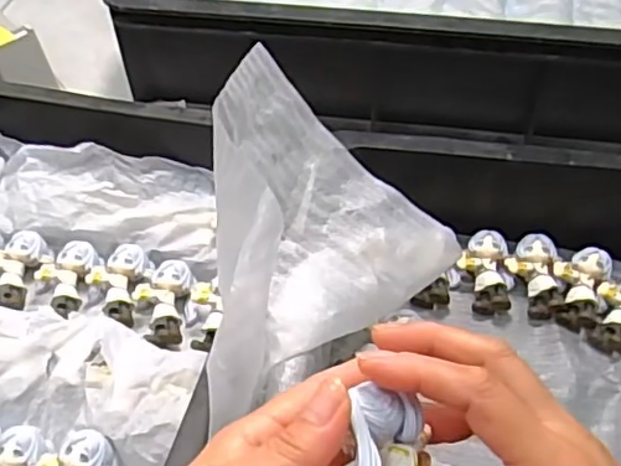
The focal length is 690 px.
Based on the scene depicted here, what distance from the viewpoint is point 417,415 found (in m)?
0.252

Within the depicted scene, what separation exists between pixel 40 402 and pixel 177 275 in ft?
0.384

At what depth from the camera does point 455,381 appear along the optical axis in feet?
0.773

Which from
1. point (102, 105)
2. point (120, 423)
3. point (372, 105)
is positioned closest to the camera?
point (120, 423)

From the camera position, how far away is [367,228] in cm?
40.8

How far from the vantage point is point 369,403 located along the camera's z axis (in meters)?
0.249

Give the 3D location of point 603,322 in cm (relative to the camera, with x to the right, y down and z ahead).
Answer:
(20.3, 6.3, 47.2)

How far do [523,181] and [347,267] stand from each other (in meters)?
0.186

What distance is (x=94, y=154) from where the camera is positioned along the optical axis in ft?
1.641

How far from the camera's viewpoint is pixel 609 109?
0.559 meters

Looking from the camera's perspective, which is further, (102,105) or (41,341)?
(102,105)

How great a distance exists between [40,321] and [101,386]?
0.062 m

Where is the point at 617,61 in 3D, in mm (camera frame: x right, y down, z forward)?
(231, -128, 517)

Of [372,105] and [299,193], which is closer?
[299,193]

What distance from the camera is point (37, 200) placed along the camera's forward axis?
501mm

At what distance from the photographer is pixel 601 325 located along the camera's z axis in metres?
0.472

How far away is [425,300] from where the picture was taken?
486mm

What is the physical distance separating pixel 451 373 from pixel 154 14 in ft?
1.352

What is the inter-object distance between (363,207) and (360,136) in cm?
7.9

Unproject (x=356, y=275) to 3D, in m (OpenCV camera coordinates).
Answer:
(0.026, 0.025, 0.391)

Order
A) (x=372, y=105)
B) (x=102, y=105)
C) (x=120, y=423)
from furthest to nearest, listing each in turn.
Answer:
(x=372, y=105) > (x=102, y=105) > (x=120, y=423)

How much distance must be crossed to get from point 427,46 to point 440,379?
369 millimetres
